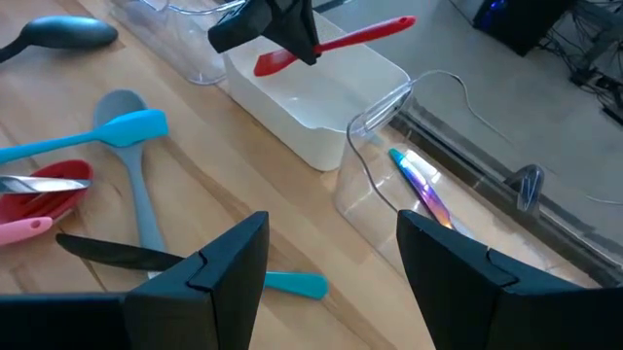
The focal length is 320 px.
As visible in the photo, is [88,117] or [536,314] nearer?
[536,314]

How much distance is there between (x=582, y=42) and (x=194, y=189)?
300.3cm

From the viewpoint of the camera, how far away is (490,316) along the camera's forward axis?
0.203 feet

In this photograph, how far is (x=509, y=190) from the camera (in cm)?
37.4

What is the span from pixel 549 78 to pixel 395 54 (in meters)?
1.11

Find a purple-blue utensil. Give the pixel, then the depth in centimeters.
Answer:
(421,180), 37.5 centimeters

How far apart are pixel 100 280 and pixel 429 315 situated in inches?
11.05

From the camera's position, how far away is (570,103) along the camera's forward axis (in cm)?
202.8

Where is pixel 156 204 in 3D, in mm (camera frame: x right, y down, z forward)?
(-151, 32, 311)

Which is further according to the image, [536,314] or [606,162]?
[606,162]

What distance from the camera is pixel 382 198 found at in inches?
14.00

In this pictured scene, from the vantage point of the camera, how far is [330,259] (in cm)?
31.1

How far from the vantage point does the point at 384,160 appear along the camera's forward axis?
15.30 inches

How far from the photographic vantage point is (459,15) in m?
2.44

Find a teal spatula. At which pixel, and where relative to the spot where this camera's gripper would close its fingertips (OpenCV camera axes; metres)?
[92,136], offset (-0.227, -0.054, 0.205)

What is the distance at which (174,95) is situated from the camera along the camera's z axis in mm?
394

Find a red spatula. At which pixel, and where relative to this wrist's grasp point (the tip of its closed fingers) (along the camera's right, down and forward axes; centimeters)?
[335, 42], offset (1.6, -15.3, 21.9)

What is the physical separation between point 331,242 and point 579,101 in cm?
251.8

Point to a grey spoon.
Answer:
[136,209]

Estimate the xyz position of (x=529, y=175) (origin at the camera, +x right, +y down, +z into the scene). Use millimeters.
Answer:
(263, 4, 377)

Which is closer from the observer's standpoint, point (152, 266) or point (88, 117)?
point (152, 266)
